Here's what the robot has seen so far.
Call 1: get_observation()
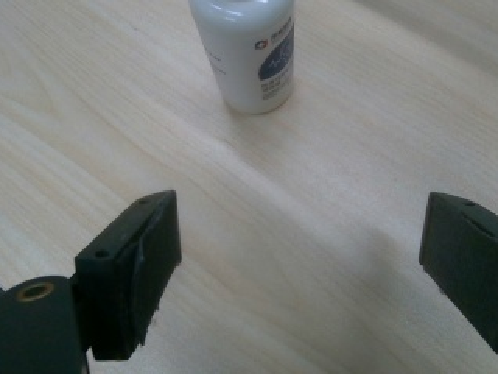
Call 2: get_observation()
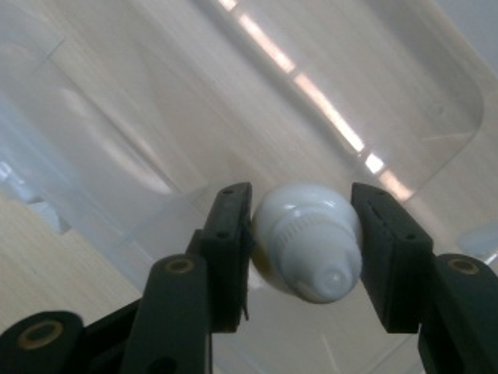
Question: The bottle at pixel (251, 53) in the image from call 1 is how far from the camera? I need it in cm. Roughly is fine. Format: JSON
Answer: {"result_cm": 10}

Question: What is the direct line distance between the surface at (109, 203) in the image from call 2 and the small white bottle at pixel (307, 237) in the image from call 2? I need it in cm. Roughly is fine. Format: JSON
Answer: {"result_cm": 17}

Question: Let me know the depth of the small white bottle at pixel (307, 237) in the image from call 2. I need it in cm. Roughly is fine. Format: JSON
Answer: {"result_cm": 8}

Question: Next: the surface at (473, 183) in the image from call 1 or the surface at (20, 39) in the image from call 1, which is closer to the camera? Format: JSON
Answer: {"result": "surface at (473, 183) in the image from call 1"}

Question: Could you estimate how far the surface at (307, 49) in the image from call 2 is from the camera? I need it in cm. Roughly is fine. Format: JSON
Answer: {"result_cm": 20}

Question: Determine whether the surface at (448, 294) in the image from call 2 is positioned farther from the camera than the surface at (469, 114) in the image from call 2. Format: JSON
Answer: {"result": false}

